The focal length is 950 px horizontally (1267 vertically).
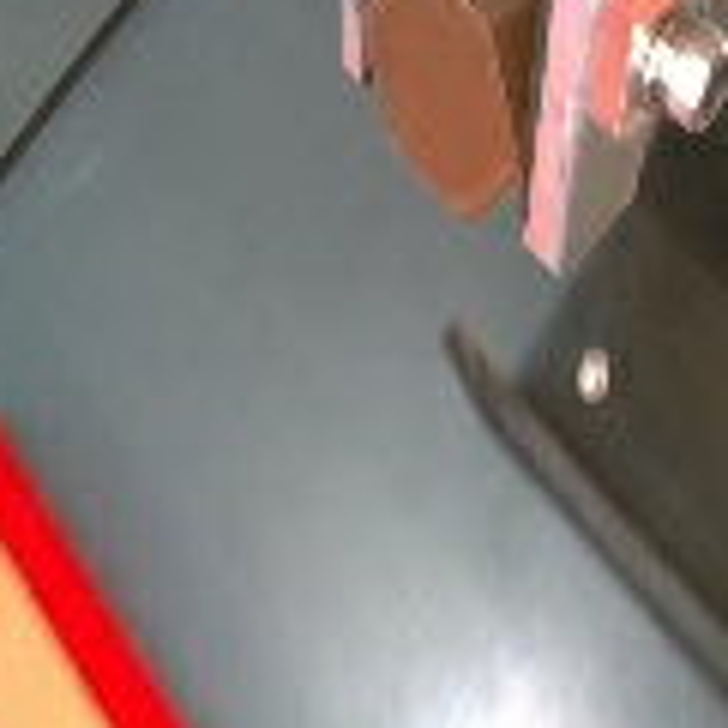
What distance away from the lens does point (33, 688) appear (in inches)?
11.53

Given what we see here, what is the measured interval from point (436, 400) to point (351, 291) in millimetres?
45

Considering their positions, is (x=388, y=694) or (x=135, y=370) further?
(x=135, y=370)

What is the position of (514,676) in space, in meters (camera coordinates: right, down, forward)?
(0.048, 0.075, 0.301)

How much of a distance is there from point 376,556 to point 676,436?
0.104 metres

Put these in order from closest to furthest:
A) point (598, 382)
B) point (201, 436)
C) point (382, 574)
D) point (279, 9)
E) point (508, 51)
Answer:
point (508, 51) → point (598, 382) → point (382, 574) → point (201, 436) → point (279, 9)

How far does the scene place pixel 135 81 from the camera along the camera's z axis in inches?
15.53

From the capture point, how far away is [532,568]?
306 millimetres

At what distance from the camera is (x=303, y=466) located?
337 mm

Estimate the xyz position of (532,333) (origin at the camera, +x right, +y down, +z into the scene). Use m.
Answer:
(0.058, -0.008, 0.323)

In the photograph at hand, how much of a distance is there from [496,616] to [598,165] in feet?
0.665

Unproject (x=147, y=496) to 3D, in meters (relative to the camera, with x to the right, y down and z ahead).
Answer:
(-0.079, 0.036, 0.352)

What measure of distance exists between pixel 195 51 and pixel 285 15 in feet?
0.130

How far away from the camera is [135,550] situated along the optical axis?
0.349m

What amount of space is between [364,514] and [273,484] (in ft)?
0.114

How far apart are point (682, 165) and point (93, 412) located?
0.741ft

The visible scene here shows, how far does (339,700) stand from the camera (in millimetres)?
316

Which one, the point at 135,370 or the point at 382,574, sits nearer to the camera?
the point at 382,574

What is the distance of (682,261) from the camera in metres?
0.305

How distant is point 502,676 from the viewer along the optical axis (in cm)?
30.2

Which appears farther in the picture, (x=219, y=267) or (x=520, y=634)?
(x=219, y=267)

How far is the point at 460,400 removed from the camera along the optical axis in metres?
0.326

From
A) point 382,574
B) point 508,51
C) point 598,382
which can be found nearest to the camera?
point 508,51
